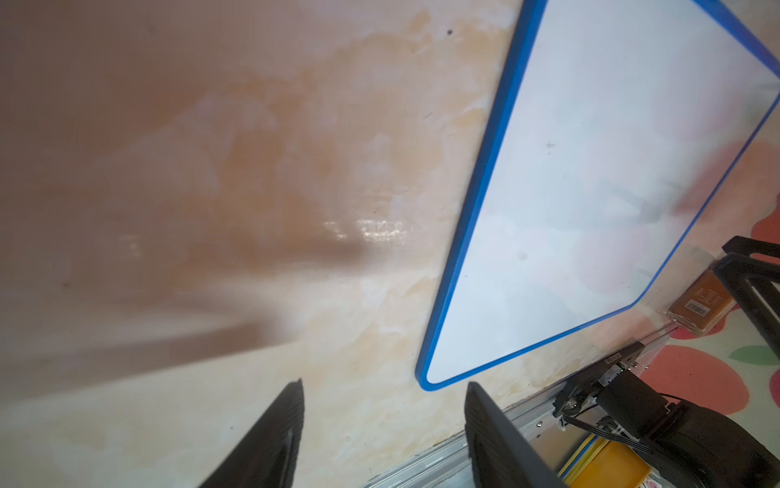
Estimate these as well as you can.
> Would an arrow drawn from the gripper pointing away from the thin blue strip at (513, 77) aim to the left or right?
Left
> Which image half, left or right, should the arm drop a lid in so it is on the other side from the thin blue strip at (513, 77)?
Left
